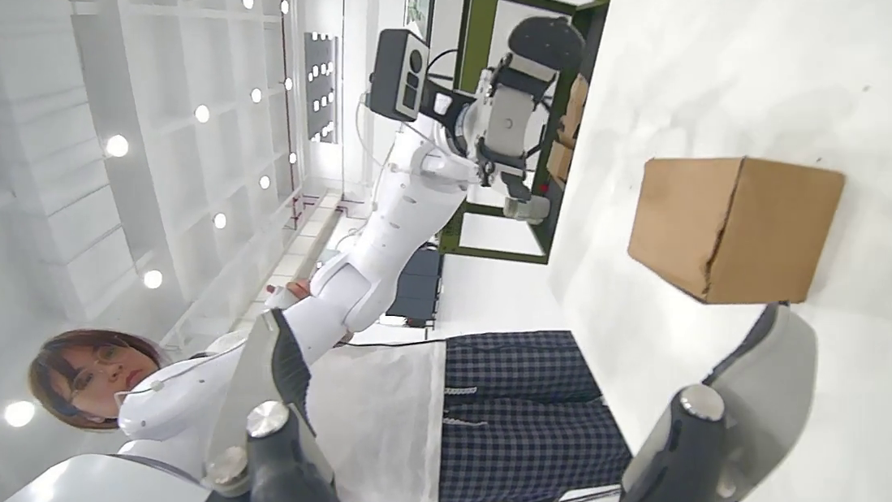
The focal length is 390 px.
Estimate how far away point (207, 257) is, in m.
5.11
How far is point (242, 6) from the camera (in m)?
5.24
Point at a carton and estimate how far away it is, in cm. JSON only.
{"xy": [734, 230], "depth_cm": 21.7}
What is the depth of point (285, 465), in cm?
7.3
